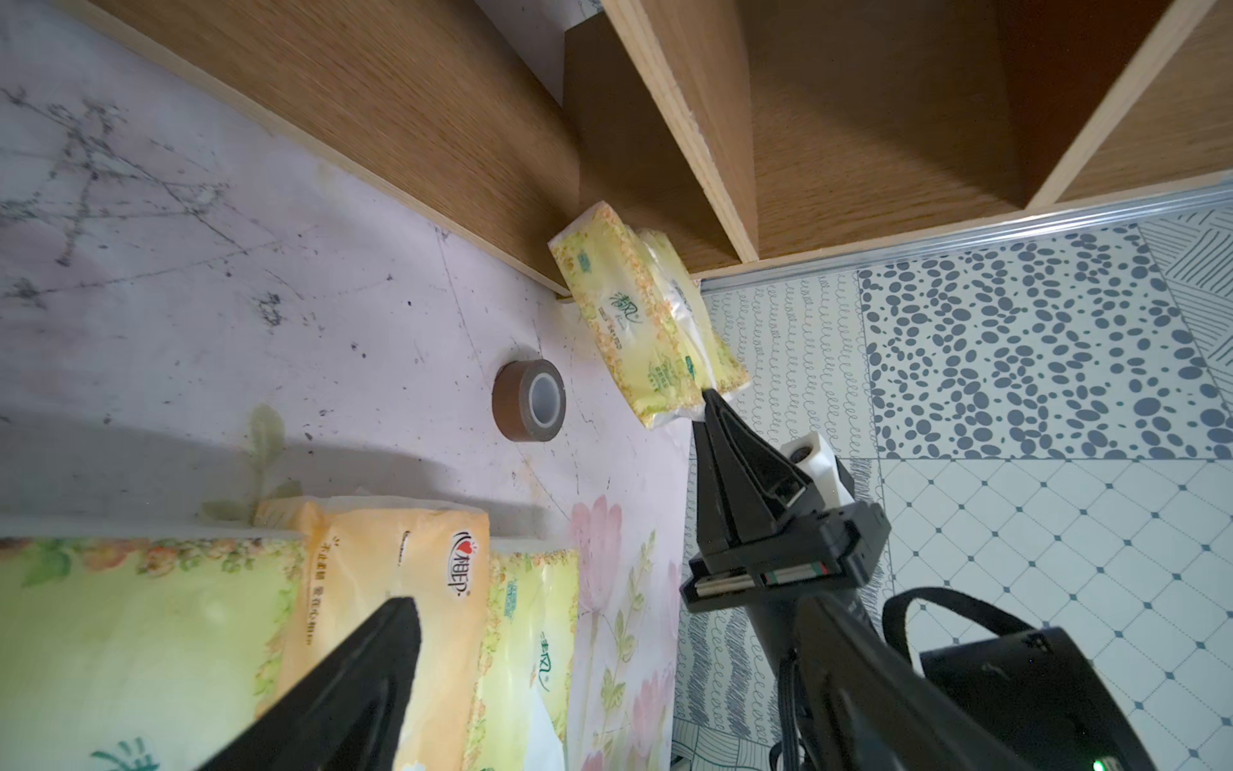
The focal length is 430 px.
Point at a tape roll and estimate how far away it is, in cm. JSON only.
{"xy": [528, 389], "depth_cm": 30.3}
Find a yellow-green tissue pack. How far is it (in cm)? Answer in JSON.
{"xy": [665, 354], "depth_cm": 23.8}
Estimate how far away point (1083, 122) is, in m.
0.179
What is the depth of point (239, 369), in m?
0.180
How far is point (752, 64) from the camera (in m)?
0.329
